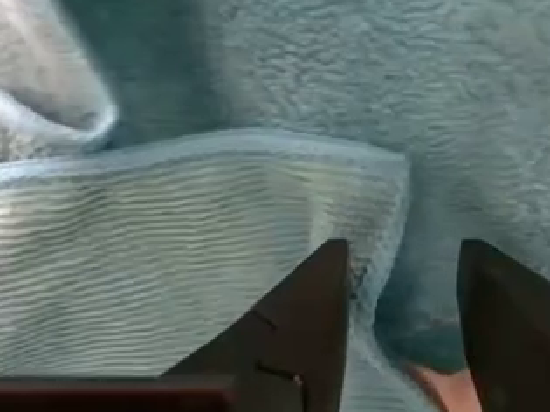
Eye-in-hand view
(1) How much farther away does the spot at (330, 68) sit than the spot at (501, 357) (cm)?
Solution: 3
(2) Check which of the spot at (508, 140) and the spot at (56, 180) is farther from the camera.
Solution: spot at (56, 180)
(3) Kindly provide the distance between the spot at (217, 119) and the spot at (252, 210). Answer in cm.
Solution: 2
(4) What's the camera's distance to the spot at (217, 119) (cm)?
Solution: 13
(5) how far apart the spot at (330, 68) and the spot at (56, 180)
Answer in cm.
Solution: 7
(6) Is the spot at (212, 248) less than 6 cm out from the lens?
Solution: No
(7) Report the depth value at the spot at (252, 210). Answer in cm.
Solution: 13
